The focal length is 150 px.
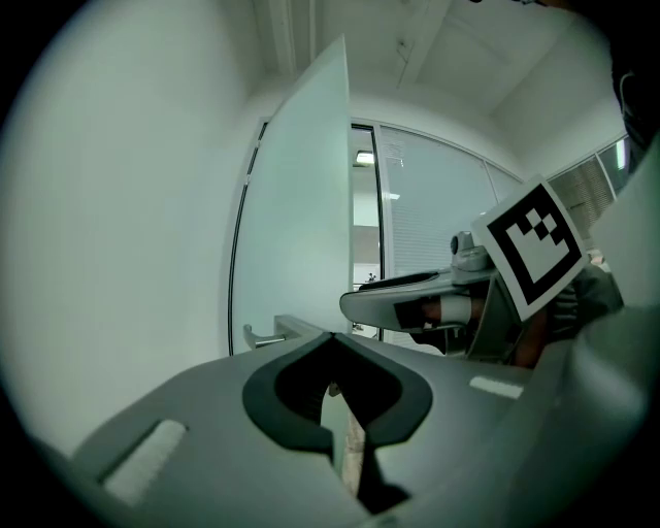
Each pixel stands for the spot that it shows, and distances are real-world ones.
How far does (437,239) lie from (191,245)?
150.5 centimetres

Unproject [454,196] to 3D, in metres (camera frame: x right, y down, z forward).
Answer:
(0.891, -0.481, 0.910)

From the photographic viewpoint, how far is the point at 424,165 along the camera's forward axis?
92.2cm

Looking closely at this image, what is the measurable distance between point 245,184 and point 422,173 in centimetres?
118.2

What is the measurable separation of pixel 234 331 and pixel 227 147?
4.081 ft

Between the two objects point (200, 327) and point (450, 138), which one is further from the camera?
point (450, 138)

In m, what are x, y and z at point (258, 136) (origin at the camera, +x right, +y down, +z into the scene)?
(-0.522, -0.901, 0.871)

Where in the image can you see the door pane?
(294, 207)

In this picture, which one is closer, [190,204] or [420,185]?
[190,204]

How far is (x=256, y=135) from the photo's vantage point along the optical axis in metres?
0.88

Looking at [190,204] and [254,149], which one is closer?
[190,204]

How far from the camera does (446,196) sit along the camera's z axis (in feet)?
2.96

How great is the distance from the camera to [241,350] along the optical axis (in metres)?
0.73

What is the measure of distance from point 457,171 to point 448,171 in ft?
0.39

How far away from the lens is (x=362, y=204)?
0.86 m

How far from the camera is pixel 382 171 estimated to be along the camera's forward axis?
2.889 feet

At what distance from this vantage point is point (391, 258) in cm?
82.3

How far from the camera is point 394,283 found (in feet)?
0.51
